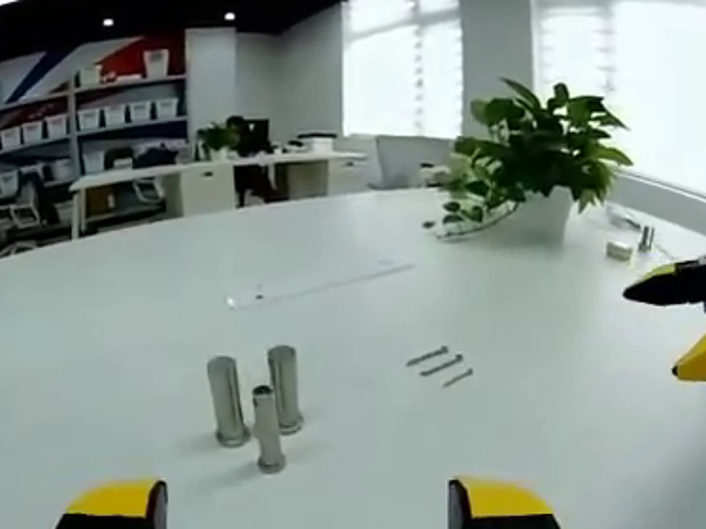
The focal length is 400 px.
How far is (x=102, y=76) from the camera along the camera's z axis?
4.10m

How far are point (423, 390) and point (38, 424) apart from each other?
13.08 inches

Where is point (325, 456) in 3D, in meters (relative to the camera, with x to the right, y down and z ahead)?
(-0.016, 0.129, 0.248)

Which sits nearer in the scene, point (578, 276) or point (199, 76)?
point (578, 276)

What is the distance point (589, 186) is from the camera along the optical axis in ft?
2.44

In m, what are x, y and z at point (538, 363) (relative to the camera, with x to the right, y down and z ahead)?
(0.190, 0.093, 0.363)

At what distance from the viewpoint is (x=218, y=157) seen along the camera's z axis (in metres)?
3.23

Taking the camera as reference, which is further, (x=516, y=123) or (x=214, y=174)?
(x=214, y=174)

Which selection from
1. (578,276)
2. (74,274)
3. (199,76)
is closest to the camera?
(74,274)

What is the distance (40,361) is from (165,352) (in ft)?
0.49

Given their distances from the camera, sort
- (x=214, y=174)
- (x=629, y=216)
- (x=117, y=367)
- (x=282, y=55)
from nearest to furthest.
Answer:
(x=117, y=367), (x=629, y=216), (x=214, y=174), (x=282, y=55)

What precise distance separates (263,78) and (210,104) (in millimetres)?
989

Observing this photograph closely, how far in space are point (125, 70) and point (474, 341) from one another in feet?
18.61

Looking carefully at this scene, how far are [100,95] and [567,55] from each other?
5.00 m

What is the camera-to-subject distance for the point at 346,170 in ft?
11.20

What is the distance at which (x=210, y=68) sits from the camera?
4.83m

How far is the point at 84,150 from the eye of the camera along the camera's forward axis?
4029mm

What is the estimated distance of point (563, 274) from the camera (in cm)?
62.3

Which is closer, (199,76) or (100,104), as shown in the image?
(100,104)

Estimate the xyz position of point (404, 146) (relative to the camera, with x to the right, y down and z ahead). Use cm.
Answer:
(24.9, -54.7, 179.5)

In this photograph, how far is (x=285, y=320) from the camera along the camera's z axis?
43.7 cm

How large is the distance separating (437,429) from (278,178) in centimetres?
400.8

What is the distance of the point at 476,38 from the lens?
2.65 meters
